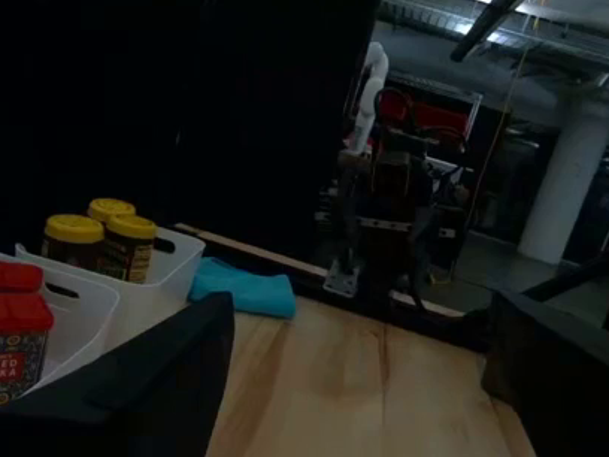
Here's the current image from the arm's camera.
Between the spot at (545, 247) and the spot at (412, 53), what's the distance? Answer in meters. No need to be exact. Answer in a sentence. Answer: In the real scene, the spot at (545, 247) and the spot at (412, 53) are separated by 2.4 meters, point to point.
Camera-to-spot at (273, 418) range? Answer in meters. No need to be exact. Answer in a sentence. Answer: Along the camera's viewing axis, the spot at (273, 418) is 0.4 meters out.
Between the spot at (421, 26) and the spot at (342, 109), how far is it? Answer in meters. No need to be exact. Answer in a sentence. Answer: The actual distance between the spot at (342, 109) and the spot at (421, 26) is close to 3.9 meters.
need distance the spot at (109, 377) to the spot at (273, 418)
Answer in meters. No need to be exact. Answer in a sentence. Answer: In the real scene, the spot at (109, 377) and the spot at (273, 418) are separated by 0.4 meters, point to point.
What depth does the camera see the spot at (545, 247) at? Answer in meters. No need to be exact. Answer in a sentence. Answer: The spot at (545, 247) is at a depth of 4.9 meters.
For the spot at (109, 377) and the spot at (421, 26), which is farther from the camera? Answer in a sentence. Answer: Between the spot at (109, 377) and the spot at (421, 26), the greater distance from the camera belongs to the spot at (421, 26).
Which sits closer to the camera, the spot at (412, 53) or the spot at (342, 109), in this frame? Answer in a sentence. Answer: Looking at the spot at (412, 53) and the spot at (342, 109), the camera sits closer to the spot at (342, 109).
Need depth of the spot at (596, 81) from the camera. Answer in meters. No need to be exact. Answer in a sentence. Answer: The scene depth at the spot at (596, 81) is 4.7 meters.
